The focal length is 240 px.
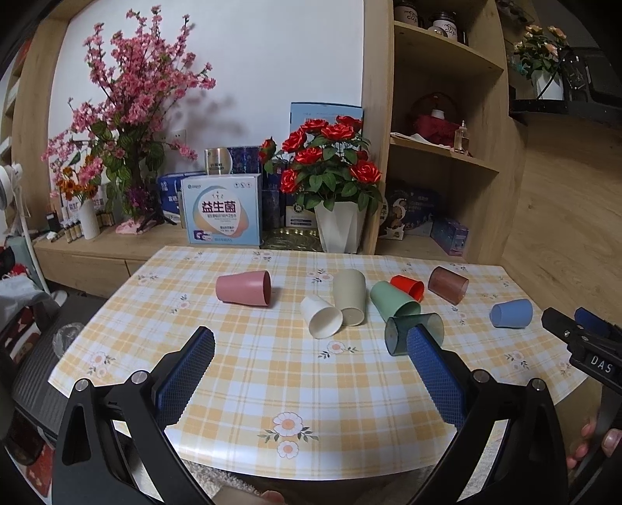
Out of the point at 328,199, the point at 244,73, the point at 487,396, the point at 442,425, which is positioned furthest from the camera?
the point at 244,73

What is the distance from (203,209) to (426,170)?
0.90m

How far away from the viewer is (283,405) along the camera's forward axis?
0.29 metres

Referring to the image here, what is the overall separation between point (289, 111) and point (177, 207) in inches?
25.03

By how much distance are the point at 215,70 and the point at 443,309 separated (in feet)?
3.96

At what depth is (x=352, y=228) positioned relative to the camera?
0.69m

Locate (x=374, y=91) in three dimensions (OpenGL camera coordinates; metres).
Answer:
(0.204, 0.528, -0.603)

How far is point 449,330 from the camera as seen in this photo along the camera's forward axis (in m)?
0.43

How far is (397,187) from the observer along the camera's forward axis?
818mm

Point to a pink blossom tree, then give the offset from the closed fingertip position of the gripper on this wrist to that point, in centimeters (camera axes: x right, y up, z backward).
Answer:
[135, 117], offset (-65.9, 57.1, -47.7)

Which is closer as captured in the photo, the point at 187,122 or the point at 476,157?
the point at 476,157

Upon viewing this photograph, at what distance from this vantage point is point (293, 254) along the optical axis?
0.70 meters

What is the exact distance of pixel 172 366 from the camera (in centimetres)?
7.2

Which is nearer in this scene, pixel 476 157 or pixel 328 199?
pixel 328 199

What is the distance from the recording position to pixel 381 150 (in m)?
0.57

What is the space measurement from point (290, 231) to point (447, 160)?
757 millimetres

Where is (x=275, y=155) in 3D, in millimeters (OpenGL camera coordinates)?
(-106, 315, -685)

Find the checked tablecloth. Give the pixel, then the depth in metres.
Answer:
[272, 373], 0.336 metres

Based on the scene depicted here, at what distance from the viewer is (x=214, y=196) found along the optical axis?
0.72 m
